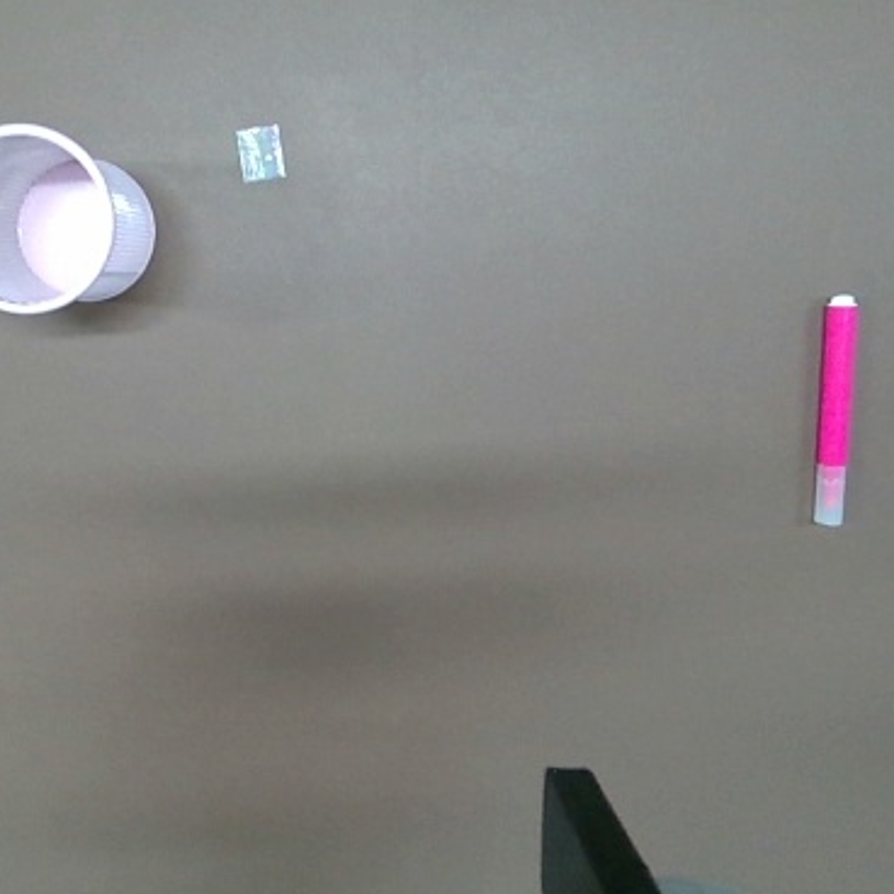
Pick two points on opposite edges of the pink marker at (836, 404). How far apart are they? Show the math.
Real size ≈ 13.3 cm
Endpoints: (830, 526), (843, 295)
Apparent size = √((843 − 830)² + (526 − 295)²) = 231 px
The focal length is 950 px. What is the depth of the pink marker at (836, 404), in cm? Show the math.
Depth = focal length × real size / apparent size = 950 × 13.3 / 231 = 54.7 cm
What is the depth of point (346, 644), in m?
0.576
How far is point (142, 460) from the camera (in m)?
0.561
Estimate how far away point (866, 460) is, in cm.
53.8
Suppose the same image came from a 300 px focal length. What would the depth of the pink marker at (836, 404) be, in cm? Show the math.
Depth = focal length × real size / apparent size = 300 × 13.3 / 231 = 17.3 cm
